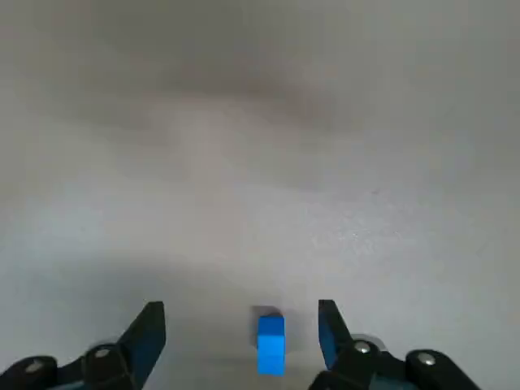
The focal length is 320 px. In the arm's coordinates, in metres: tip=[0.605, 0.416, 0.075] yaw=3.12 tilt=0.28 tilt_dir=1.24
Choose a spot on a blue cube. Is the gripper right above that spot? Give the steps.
Blue cube: at (270, 341)
Going straight down, the gripper lands at: (257, 239)
Gap right in the image ≈ 0.012 m
Gap up in the image ≈ -0.070 m
Image right, in the arm's axes = (cos(yaw), sin(yaw)) = (cos(3.12), sin(3.12)) = (-1.000, 0.022)
Image up, in the arm's axes = (-sin(yaw), cos(yaw)) = (-0.022, -1.000)
Move = gap right * image right + gap up * image up = 0.012 * (-1.000, 0.022) + (-0.070) * (-0.022, -1.000) = (-0.010, 0.070) m
New position = tip + move = (0.605, 0.416) + (-0.010, 0.070) = (0.595, 0.486) m
Distance to move = sqrt((-0.010)^2 + 0.070^2) = 0.071 m
Lined up (within 0.02 m)? 0.071 >= 0.02, so no
